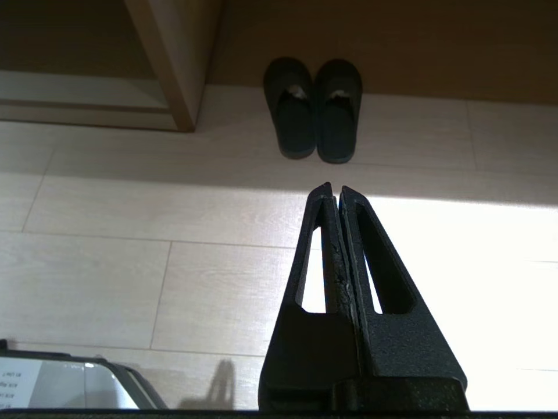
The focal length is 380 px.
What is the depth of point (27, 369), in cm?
39.0
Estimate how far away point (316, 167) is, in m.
0.78
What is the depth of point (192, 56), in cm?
75.2
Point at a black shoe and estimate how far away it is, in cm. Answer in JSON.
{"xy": [287, 80], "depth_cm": 82.2}
